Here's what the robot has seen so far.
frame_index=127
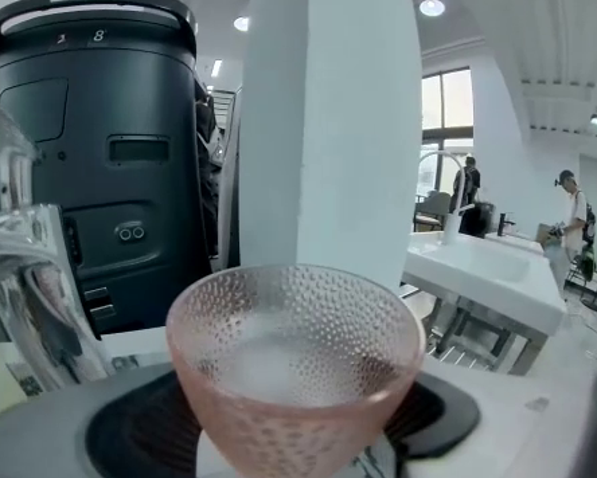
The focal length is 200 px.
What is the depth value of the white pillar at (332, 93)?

17.9 cm.

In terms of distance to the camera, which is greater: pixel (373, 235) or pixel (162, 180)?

Pixel (162, 180) is farther.

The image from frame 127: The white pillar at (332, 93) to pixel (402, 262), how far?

Just about 26.6 cm.

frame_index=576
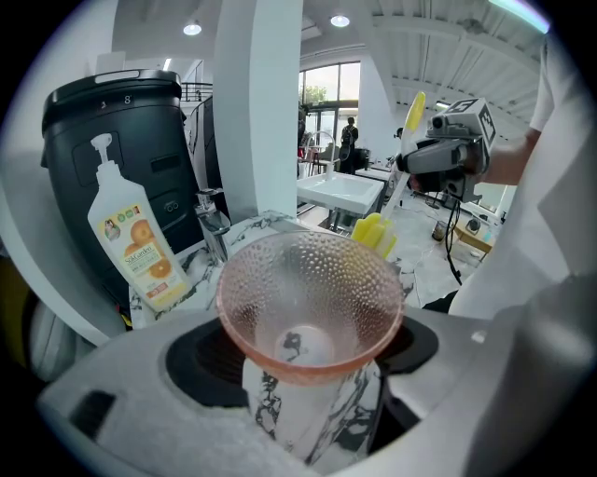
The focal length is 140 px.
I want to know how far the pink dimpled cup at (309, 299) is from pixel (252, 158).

It's about 39.3 cm.

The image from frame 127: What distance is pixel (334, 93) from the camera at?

It's 18.0 cm away.

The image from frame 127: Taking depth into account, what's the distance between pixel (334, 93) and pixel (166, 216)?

~38.1 cm

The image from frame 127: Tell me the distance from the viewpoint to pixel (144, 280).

It's about 35.3 cm away.

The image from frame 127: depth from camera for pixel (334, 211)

Approximately 21.2 cm.

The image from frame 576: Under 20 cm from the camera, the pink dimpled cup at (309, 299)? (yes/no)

yes

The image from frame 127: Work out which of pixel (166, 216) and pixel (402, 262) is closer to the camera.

Pretty sure it's pixel (402, 262).

